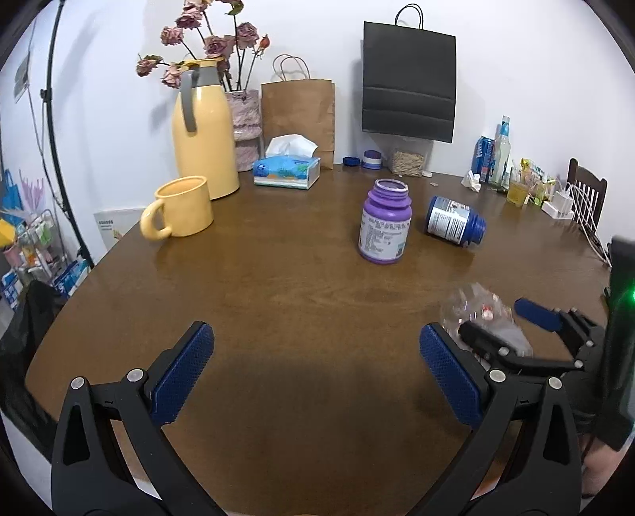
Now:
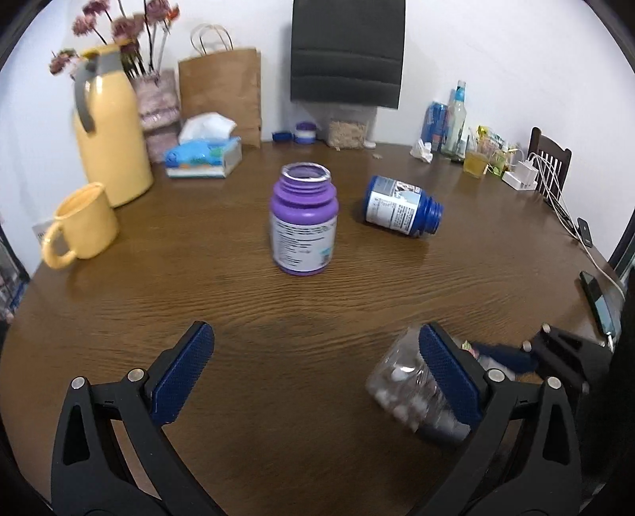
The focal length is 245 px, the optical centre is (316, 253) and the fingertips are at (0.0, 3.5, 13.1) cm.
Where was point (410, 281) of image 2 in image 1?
[460, 277]
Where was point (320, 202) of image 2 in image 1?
[400, 206]
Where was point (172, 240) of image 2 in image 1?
[267, 230]
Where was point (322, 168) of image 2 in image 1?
[401, 184]
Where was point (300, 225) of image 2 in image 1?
[386, 221]
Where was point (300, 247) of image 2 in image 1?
[384, 238]
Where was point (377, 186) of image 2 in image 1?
[437, 203]
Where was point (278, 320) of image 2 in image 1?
[364, 290]
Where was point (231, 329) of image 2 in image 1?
[327, 294]
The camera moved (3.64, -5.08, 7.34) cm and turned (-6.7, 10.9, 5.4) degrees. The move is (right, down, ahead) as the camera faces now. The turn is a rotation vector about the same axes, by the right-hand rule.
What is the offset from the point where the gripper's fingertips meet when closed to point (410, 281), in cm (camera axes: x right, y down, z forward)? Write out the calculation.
Match in image 1: (460, 277)
Lens distortion: large, but it mostly cancels out here
With the camera's turn undone = (460, 277) rotated by (6.7, -10.9, -5.4) degrees = (403, 237)
Disparity in y = 237 - 281 = -44 px
Pixels from centre = 237 - 253 = -16 px
Depth = (focal length × move down - pixels from centre × move ahead) / disparity = (245 × (-5.08) - (-16) × 7.34) / (-44) = (-1244.6 - (-117.44)) / (-44) = -1127.16 / (-44) = 25.6 cm
Right of the camera ≈ 10.3 cm
Down from the camera ≈ 3.1 cm
Offset = (right, down, depth) - fingertips = (10.3, 3.1, 25.6) - (0.0, 3.5, 13.1) = (10.3, -0.4, 12.5) cm
Is that point where the fingertips would close? no
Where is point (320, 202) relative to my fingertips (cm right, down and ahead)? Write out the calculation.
Match in image 1: (400, 206)
Lens distortion: too large to triangulate
Estimated depth ≈ 19.9 cm
Right of the camera = (x - centre x) × depth / focal length = (320 - 316) × 19.9 / 245 = 0.3 cm
Down from the camera = (y - centre y) × depth / focal length = (202 - 253) × 19.9 / 245 = -4.1 cm
Offset = (right, down, depth) - fingertips = (0.3, -4.1, 19.9) - (0.0, 3.5, 13.1) = (0.3, -7.6, 6.8) cm
Is that point where the fingertips would close? no
